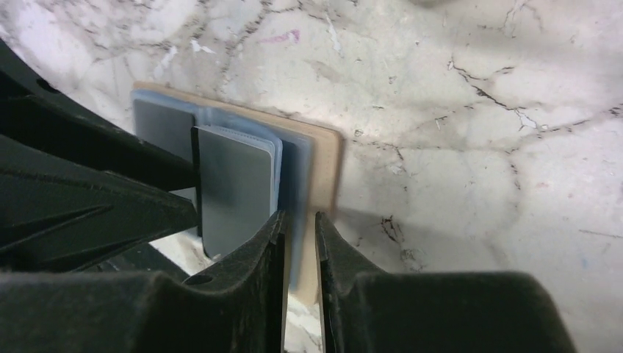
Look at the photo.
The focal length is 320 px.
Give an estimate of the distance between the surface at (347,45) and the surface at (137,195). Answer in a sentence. I'd say 4.3 in.
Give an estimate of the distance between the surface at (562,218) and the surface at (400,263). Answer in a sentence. I'd say 2.6 in.
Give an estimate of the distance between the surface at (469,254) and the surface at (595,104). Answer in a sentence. I'd say 2.7 in.
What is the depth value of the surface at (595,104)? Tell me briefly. Close to 3.8 in.
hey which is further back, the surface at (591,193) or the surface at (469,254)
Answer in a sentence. The surface at (469,254) is more distant.
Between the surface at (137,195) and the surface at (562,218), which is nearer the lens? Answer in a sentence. That's the surface at (562,218).
